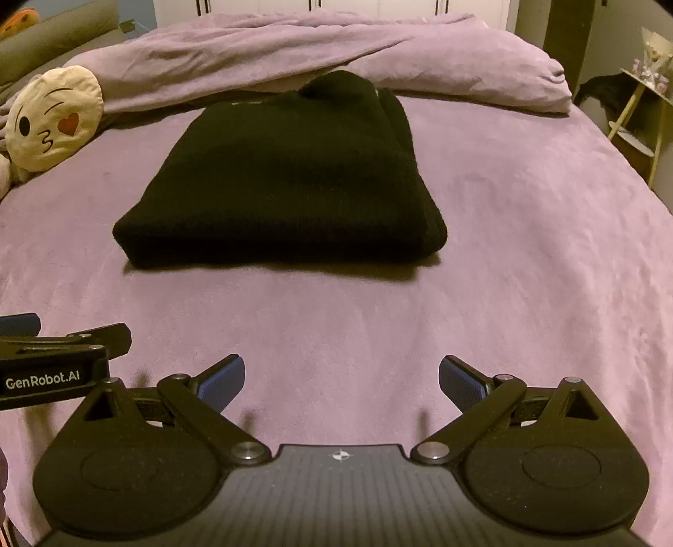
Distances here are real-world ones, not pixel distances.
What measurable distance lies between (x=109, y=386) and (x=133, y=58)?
75.4 centimetres

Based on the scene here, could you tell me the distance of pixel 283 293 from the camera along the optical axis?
0.223 meters

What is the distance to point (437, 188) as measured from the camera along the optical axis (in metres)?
0.304

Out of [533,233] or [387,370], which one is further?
[533,233]

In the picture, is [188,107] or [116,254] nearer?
[116,254]

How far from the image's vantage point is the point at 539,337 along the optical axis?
186 millimetres

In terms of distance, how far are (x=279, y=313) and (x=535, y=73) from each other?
0.677 meters

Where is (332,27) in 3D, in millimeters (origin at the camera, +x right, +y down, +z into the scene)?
(-18, -550, 505)

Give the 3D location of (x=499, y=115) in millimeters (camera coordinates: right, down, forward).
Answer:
(278, -297, 442)

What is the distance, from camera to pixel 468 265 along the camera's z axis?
0.234 metres

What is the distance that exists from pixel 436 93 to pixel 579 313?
49.3cm

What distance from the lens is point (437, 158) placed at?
342mm

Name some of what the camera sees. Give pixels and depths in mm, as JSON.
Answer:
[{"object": "purple bed", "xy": [525, 252], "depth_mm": 239}]

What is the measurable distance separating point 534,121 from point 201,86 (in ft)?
2.142

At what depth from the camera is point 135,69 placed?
0.452m

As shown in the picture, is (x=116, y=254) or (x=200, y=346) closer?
(x=200, y=346)

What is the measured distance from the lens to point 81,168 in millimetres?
392

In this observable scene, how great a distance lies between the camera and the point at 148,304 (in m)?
0.224
